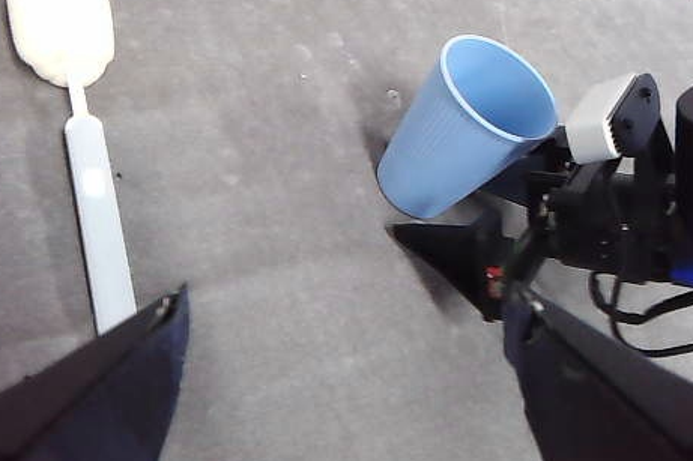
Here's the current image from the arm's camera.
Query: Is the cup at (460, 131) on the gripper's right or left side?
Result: right
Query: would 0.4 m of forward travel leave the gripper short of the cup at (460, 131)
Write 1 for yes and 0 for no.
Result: 0
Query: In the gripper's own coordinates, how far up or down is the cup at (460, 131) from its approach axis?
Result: 0.043 m down
